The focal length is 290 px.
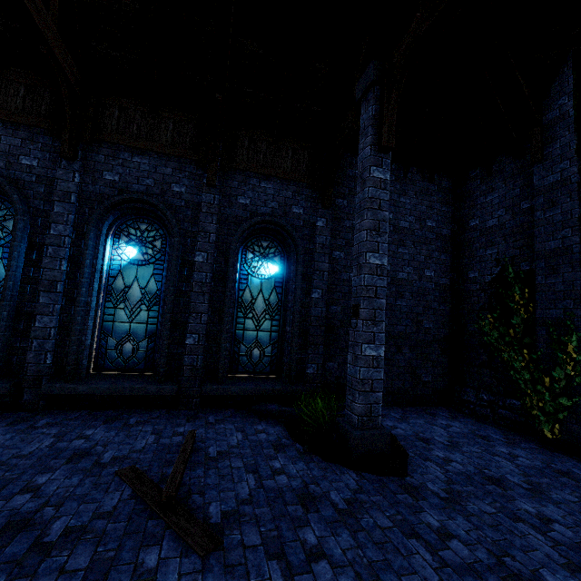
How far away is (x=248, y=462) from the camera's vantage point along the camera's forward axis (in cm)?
442

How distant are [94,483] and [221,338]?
137 inches

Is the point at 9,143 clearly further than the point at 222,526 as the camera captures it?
Yes

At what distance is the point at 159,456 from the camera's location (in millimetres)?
4410

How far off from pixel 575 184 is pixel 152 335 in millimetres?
9783

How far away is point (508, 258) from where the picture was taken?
7.49 meters

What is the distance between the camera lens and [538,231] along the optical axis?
6586mm

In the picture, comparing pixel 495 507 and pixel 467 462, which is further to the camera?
pixel 467 462

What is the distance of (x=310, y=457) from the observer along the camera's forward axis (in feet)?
15.5

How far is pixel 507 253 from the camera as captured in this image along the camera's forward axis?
752 cm

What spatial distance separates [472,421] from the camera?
7297 mm

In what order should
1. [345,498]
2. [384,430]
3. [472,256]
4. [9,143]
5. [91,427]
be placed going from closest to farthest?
[345,498]
[384,430]
[91,427]
[9,143]
[472,256]

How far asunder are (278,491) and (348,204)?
6.95 metres

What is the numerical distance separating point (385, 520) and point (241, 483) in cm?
181

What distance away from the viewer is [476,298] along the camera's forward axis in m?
8.29

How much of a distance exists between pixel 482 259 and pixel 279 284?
19.0 ft

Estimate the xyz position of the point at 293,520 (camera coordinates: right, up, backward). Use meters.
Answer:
(0.04, -2.54, -3.21)

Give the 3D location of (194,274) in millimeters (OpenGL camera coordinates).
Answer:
(-2261, 375, -6859)

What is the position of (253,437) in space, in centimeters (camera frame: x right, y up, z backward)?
(-68, -271, -537)

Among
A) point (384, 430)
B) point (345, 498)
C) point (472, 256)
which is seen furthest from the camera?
point (472, 256)

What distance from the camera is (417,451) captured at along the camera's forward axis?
5262mm

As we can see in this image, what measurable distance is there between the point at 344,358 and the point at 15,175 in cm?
854

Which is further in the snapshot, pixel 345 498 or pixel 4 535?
pixel 345 498
